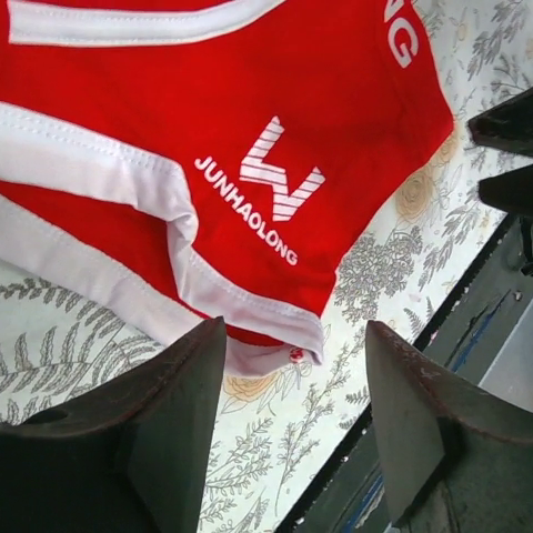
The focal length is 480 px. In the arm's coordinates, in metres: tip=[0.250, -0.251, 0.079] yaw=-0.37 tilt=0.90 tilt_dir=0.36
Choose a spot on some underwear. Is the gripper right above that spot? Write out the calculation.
Underwear: pixel (215, 100)
Where the gripper would land: (202, 289)
Gap right in the image ≈ 0.012 m
Gap up in the image ≈ 0.069 m
Image right, in the arm's axes = (cos(yaw), sin(yaw)) = (cos(-0.37), sin(-0.37)) = (0.932, -0.362)
Image up, in the arm's axes = (-sin(yaw), cos(yaw)) = (0.362, 0.932)
Move = gap right × image right + gap up × image up = 0.012 × (0.932, -0.362) + 0.069 × (0.362, 0.932) = (0.036, 0.060) m
New position = tip + move = (0.250, -0.251) + (0.036, 0.060) = (0.286, -0.191) m
Distance to move = √(0.036² + 0.060²) = 0.070 m
Lined up (within 0.02 m)? 0.070 ≥ 0.02, so no
